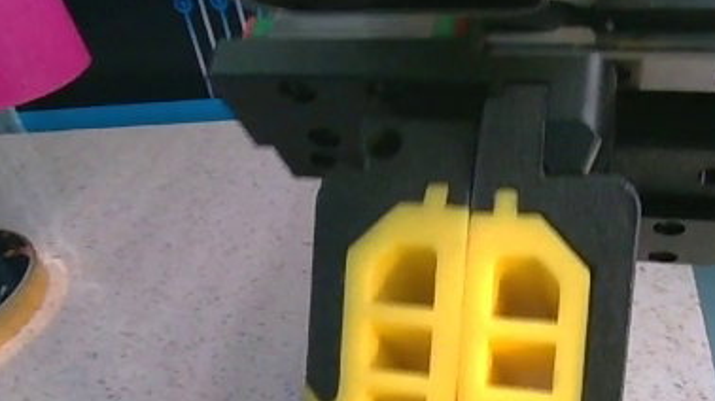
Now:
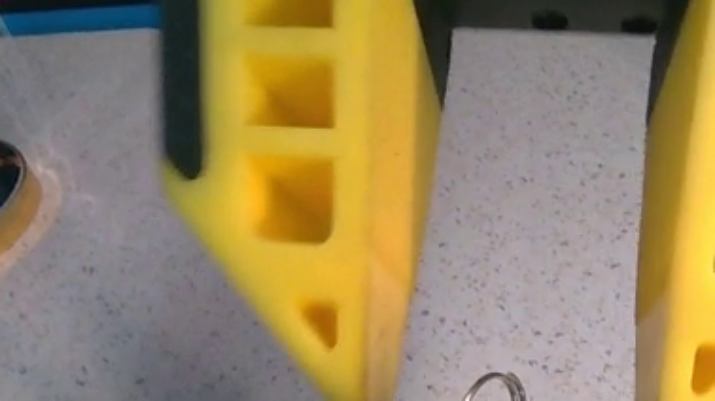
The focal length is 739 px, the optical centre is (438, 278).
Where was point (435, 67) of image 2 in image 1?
moved
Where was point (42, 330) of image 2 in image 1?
out of view
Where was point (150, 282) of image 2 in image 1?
[150, 367]
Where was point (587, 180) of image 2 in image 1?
hidden
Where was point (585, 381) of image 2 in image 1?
out of view
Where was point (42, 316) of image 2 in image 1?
out of view
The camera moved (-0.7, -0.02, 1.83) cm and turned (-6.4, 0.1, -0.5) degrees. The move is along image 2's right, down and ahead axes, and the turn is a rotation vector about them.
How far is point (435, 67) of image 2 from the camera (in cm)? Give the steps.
Same point in image 1: it moved, so can't triangulate
Depth ~ 12.1 cm
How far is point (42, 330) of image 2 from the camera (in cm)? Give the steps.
Same point in image 1: out of view, so can't triangulate
Depth ~ 39.5 cm
